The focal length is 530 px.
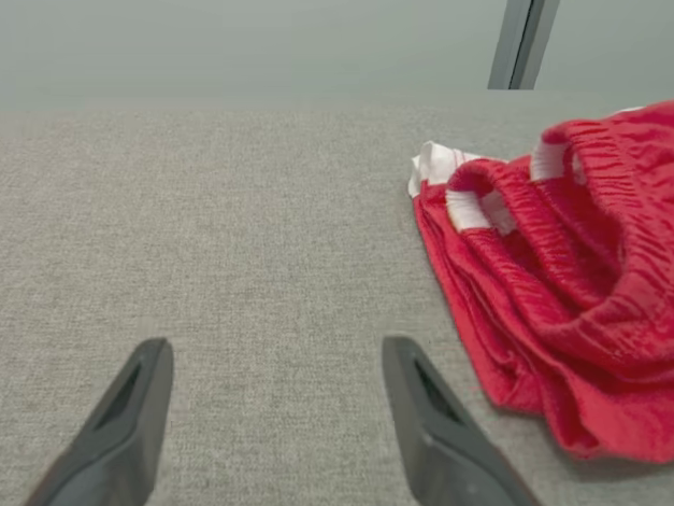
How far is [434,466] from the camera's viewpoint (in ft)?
0.25

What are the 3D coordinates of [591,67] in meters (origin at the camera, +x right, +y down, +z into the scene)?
(0.325, -0.237, 0.728)

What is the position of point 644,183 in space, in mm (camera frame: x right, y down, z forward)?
(102, -23, 186)

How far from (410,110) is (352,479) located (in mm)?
276

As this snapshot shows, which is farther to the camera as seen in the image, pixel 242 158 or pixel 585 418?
pixel 242 158

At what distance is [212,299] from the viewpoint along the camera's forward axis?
0.20 meters

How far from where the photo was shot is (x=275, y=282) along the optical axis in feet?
0.68

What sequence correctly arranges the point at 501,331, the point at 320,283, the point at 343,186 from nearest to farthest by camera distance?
the point at 501,331
the point at 320,283
the point at 343,186

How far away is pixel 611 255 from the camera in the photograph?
0.565 ft

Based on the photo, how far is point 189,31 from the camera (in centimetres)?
63.8

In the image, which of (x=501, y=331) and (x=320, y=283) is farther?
(x=320, y=283)

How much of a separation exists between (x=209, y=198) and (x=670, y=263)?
7.44 inches

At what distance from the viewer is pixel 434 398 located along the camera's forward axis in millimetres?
89

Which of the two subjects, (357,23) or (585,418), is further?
(357,23)

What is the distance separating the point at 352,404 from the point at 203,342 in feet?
0.19

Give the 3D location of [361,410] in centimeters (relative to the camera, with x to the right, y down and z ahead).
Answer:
(0.8, 4.9, 16.2)

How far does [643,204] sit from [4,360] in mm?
218

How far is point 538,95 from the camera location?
1.309 feet

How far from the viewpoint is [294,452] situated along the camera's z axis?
14.9 centimetres

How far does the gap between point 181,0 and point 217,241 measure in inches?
19.59

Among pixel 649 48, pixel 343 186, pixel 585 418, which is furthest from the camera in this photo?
pixel 649 48

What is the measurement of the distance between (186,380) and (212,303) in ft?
0.12

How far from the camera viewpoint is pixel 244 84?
0.68m
